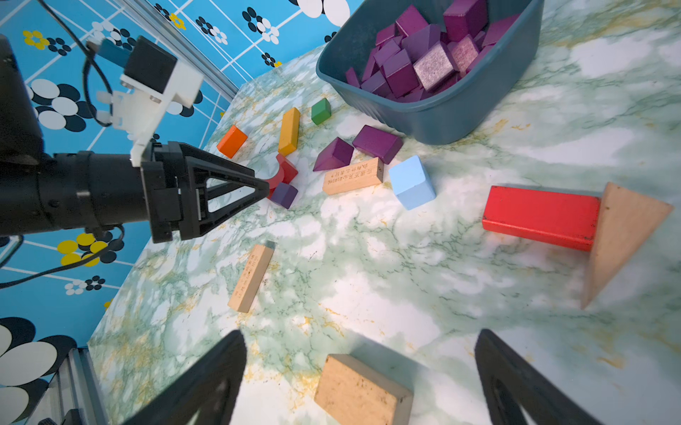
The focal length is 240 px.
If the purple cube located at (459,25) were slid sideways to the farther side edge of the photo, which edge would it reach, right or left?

left

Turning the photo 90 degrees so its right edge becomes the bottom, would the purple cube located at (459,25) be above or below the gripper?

below

